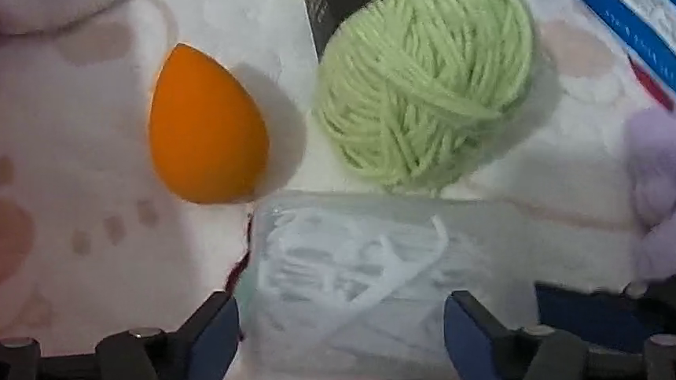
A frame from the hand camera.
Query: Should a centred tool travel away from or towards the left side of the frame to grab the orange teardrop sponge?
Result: towards
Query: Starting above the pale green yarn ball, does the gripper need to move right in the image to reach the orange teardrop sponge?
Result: no
